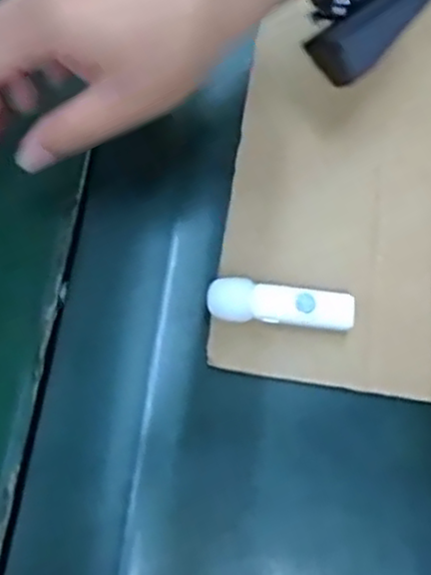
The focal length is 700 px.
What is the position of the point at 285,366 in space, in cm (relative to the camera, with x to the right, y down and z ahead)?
(3.2, 3.5, 32.1)

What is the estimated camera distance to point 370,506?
313mm

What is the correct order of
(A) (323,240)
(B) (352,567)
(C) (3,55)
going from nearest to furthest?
(C) (3,55) → (B) (352,567) → (A) (323,240)

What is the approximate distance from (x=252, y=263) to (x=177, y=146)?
7.5 centimetres

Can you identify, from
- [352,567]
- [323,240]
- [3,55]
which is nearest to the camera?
[3,55]

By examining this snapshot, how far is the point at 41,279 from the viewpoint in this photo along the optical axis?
343mm

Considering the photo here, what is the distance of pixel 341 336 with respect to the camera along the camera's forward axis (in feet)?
1.064

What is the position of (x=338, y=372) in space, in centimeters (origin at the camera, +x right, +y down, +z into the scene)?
(5.6, 3.7, 32.1)

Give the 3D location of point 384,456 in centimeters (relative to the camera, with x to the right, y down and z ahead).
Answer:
(7.5, 7.3, 31.8)

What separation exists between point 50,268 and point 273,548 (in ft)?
0.530

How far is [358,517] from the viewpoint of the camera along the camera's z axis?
0.312 meters

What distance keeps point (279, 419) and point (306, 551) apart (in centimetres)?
5.4

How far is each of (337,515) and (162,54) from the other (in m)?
0.208

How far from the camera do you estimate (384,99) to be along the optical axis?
0.370 metres

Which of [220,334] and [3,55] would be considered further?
[220,334]

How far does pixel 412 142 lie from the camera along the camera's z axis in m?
0.361

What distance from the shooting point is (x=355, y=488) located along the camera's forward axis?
0.316 m

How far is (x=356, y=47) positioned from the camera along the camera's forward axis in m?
0.302

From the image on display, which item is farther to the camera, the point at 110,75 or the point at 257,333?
the point at 257,333

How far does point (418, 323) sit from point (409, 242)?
1.63 inches

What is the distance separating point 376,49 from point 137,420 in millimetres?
199

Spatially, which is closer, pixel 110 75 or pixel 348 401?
pixel 110 75

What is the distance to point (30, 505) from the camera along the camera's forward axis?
1.024 feet
